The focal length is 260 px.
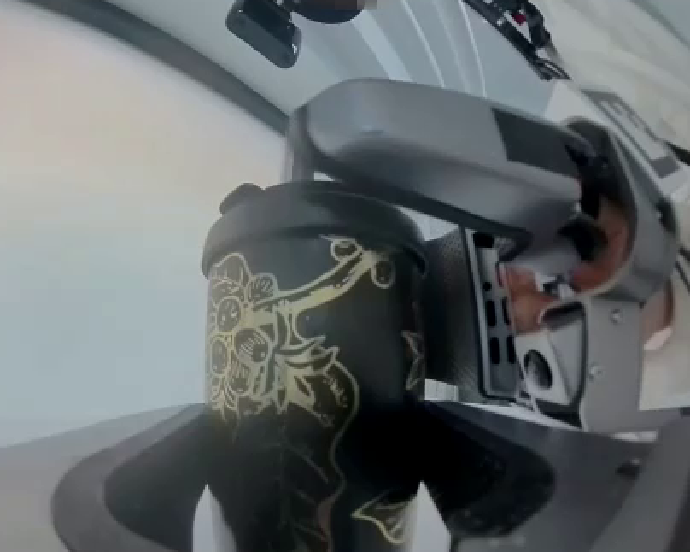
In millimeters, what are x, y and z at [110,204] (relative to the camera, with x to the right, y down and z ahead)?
(-607, -192, 497)

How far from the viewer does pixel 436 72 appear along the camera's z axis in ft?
3.622

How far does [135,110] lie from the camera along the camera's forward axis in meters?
0.536

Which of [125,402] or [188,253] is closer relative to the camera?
[125,402]

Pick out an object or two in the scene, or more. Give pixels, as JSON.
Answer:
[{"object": "travel cup", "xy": [308, 352]}]

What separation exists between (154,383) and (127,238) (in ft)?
1.363

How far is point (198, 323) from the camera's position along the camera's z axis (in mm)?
715

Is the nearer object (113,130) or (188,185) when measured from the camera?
(113,130)

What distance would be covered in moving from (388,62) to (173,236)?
1.242m

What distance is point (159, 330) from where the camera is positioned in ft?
1.988

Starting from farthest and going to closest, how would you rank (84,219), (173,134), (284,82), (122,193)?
(284,82), (173,134), (122,193), (84,219)

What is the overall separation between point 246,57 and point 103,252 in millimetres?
882

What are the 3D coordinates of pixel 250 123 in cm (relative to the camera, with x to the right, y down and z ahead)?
(-37.6, -63.2, 92.0)

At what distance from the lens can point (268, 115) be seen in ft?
3.308

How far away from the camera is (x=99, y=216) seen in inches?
18.68

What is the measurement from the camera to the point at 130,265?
1.791 ft

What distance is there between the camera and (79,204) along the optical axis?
426mm

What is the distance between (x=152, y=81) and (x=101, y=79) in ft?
0.561
